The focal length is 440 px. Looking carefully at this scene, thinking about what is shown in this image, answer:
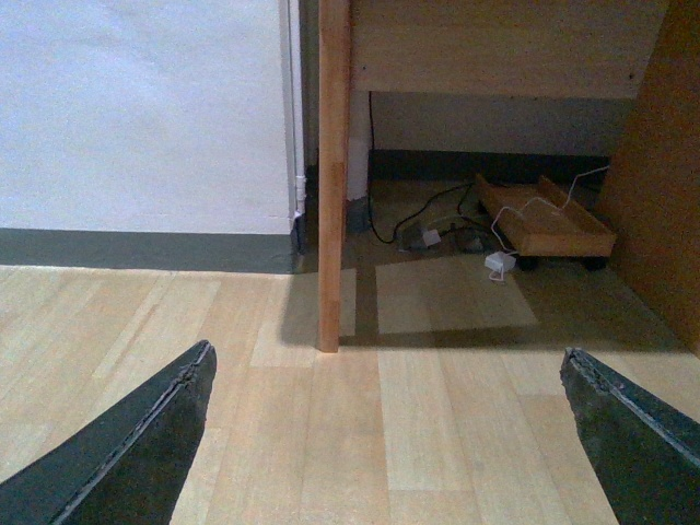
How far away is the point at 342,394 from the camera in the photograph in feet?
2.507

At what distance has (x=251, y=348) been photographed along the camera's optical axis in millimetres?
857

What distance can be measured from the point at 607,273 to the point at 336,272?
798 millimetres

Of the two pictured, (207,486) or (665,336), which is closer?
(207,486)

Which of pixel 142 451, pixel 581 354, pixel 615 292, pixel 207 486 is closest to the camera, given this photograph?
pixel 142 451

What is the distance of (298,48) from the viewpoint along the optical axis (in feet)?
2.809

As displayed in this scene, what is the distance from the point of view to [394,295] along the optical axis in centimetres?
101.2

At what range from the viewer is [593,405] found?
0.088 metres

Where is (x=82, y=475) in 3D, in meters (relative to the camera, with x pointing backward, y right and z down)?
(-0.061, -0.038, 0.029)

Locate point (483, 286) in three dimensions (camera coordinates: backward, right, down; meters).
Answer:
(-1.062, 0.327, 0.042)

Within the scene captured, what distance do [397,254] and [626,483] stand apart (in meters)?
1.094

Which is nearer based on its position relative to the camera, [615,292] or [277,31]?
[277,31]

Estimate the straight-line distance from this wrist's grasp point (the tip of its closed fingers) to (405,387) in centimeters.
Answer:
70.9

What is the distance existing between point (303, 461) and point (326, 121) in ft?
1.646

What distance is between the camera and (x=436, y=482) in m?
0.622

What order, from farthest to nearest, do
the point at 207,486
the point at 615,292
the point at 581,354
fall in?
the point at 615,292 → the point at 207,486 → the point at 581,354

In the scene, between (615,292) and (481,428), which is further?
(615,292)

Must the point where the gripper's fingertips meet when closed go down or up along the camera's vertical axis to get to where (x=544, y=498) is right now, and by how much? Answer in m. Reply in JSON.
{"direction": "down", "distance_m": 0.300}

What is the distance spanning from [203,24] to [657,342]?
3.656 ft

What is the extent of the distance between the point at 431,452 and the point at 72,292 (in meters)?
0.869

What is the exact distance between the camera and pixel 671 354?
88.3 cm

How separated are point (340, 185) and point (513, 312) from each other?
1.769ft

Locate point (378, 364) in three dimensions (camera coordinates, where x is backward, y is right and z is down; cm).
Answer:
(-82.8, 5.6, 18.2)

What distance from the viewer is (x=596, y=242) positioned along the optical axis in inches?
42.03

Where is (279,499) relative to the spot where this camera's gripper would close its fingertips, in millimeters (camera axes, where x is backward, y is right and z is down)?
(-498, -106, 297)

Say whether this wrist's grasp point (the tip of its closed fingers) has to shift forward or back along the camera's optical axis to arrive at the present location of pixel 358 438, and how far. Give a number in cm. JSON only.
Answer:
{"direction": "forward", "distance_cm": 58.6}

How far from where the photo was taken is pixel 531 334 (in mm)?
922
